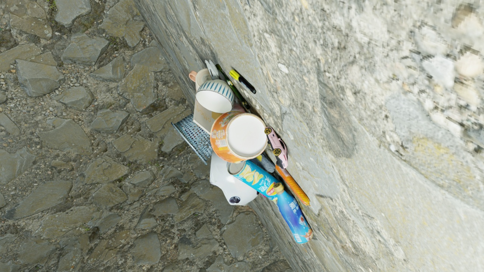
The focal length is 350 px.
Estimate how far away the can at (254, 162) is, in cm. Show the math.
Edge pixels: (227, 167), (273, 165)
Physical span across the view ≈ 15.8 cm
Span in the image = sqrt((273 - 227)^2 + (167 - 165)^2) = 46 px
Depth = focal length * physical span / span in the image = 350 * 15.8 / 46 = 120.2 cm
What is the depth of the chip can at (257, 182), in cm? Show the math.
Edge pixels: (227, 163), (276, 195)
Physical span across the view ≈ 18.5 cm
Span in the image = sqrt((276 - 227)^2 + (195 - 163)^2) = 59 px
Depth = focal length * physical span / span in the image = 350 * 18.5 / 59 = 109.7 cm
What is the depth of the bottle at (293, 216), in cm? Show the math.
Edge pixels: (276, 182), (307, 242)
Physical span across the view ≈ 21.4 cm
Span in the image = sqrt((307 - 276)^2 + (242 - 182)^2) = 68 px
Depth = focal length * physical span / span in the image = 350 * 21.4 / 68 = 110.1 cm
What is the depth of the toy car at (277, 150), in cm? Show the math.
Edge pixels: (269, 127), (285, 168)
Physical span across the view ≈ 10.9 cm
Span in the image = sqrt((285 - 269)^2 + (168 - 127)^2) = 44 px
Depth = focal length * physical span / span in the image = 350 * 10.9 / 44 = 86.7 cm
